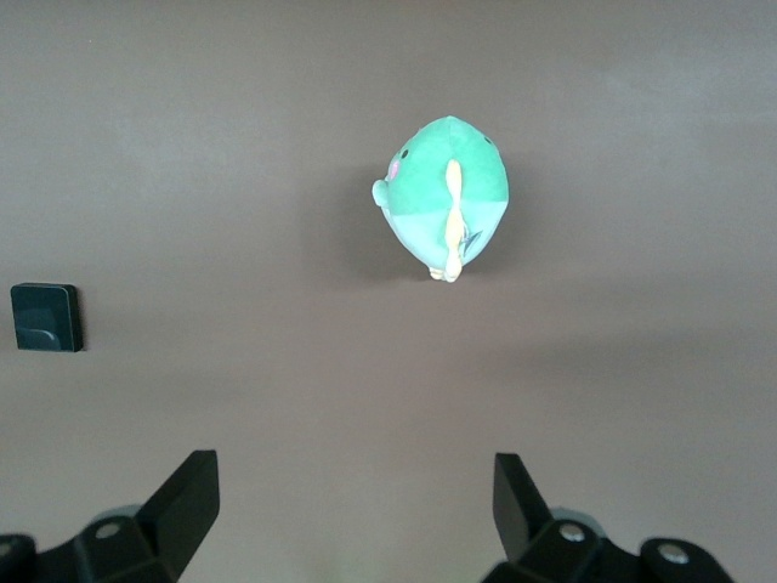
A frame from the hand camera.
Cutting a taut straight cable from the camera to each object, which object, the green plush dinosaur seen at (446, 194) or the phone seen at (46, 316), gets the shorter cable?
The green plush dinosaur

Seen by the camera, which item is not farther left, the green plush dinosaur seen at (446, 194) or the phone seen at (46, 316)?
The green plush dinosaur

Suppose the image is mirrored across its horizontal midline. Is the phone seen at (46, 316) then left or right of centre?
Left

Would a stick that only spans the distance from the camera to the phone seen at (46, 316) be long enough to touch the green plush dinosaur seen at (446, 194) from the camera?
Yes

